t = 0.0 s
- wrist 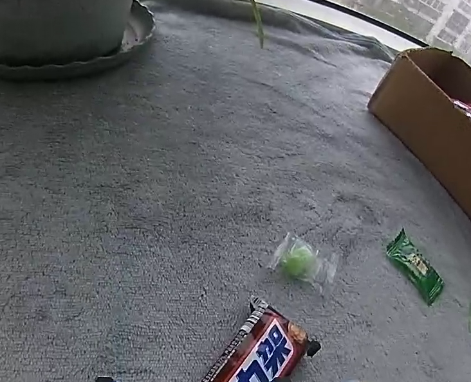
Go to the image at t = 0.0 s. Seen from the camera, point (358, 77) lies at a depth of 38 centimeters.
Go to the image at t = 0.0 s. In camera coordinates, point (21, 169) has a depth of 19 centimeters.
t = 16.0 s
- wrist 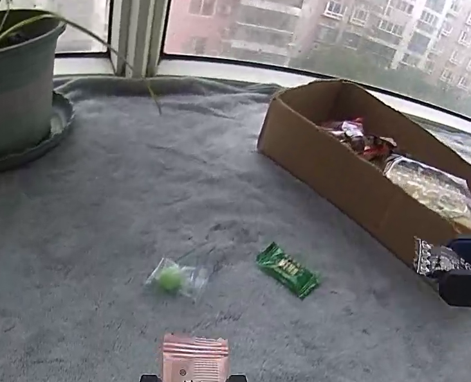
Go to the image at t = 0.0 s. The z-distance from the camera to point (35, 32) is 21 centimeters.
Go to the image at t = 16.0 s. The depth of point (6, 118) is 29 centimeters.
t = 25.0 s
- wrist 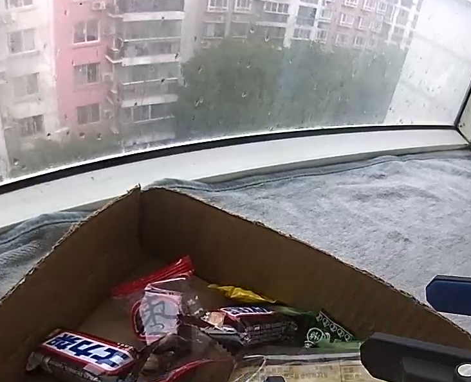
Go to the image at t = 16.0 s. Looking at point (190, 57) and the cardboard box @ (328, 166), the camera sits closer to the cardboard box @ (328, 166).
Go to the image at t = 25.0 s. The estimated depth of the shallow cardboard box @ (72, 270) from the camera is 21 centimeters.
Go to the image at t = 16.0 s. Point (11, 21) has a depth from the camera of 33 centimeters.
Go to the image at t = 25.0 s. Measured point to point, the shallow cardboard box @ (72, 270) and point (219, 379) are 11 centimeters apart.
